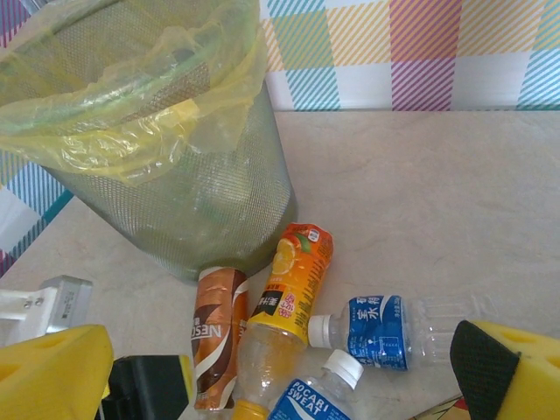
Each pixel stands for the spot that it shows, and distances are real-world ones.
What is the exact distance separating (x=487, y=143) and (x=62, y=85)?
0.54m

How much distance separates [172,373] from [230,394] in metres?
0.10

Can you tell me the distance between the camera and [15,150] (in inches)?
9.46

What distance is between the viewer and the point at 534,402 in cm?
6.5

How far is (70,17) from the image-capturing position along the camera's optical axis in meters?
0.38

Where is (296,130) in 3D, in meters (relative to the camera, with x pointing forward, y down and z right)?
(0.600, -0.140, 0.035)

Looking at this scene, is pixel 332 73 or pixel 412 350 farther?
pixel 332 73

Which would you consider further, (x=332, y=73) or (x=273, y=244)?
(x=332, y=73)

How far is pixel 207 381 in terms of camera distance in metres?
0.32

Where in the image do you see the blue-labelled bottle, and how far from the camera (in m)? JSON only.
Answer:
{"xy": [376, 331], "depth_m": 0.291}

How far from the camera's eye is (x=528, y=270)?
34.5 cm

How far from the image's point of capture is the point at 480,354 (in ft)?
0.26

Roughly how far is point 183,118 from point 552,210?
0.40 m

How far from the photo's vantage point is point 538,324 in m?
0.31

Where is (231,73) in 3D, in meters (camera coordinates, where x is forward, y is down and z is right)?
(0.255, -0.103, -0.033)

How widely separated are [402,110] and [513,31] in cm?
17.5

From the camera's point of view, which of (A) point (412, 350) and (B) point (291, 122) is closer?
(A) point (412, 350)

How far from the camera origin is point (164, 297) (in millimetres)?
448
